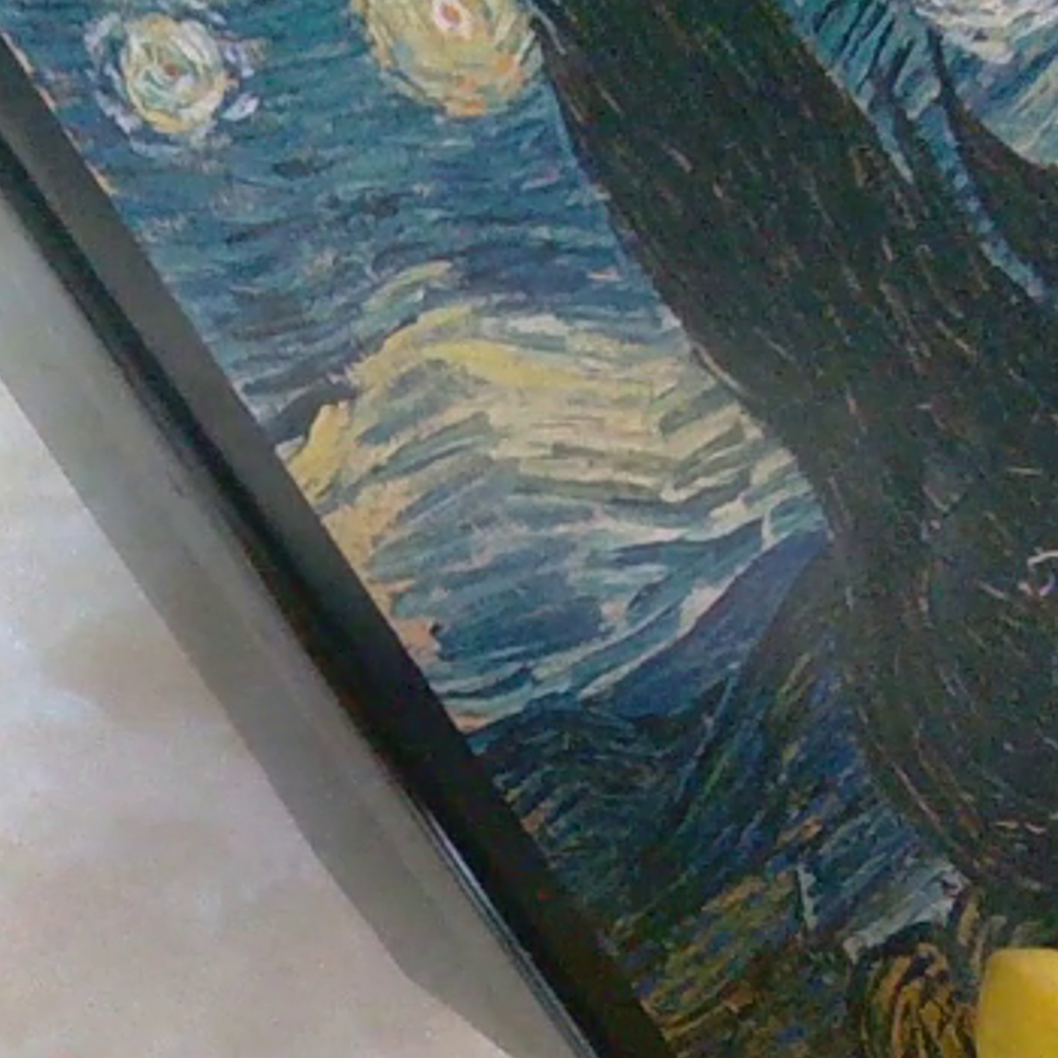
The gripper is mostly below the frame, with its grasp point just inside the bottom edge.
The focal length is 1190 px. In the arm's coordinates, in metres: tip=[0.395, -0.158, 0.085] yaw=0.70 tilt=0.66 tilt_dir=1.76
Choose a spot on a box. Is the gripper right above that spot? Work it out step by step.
Box: at (702, 448)
Going straight down, the gripper lands at: (259, 886)
Error right in the image ≈ 0.015 m
Error up in the image ≈ 0.043 m
Image right, in the arm's axes = (cos(yaw), sin(yaw)) = (cos(0.70), sin(0.70)) = (0.765, 0.644)
Image up, in the arm's axes = (-sin(yaw), cos(yaw)) = (-0.644, 0.765)
Move = error right * image right + error up * image up = 0.015 * (0.765, 0.644) + 0.043 * (-0.644, 0.765) = (-0.016, 0.043) m
New position = tip + move = (0.395, -0.158) + (-0.016, 0.043) = (0.379, -0.115) m
Distance to move = sqrt((-0.016)^2 + 0.043^2) = 0.046 m
Lined up (within 0.02 m)? 0.046 >= 0.02, so no
